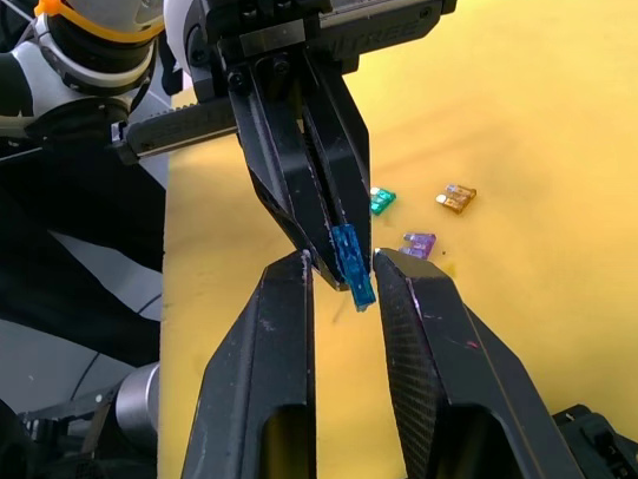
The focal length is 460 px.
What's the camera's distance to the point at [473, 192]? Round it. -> 0.29 m
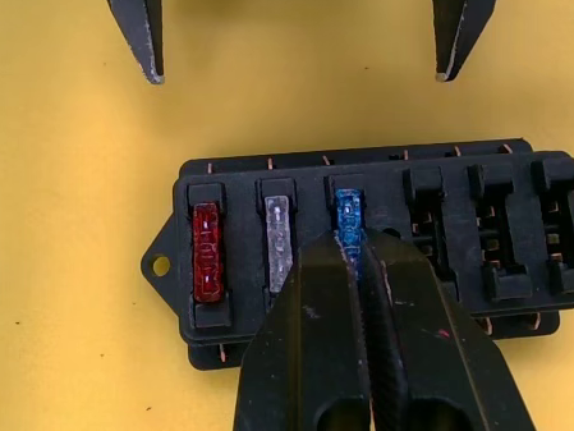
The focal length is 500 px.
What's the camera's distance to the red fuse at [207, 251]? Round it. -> 0.11 m
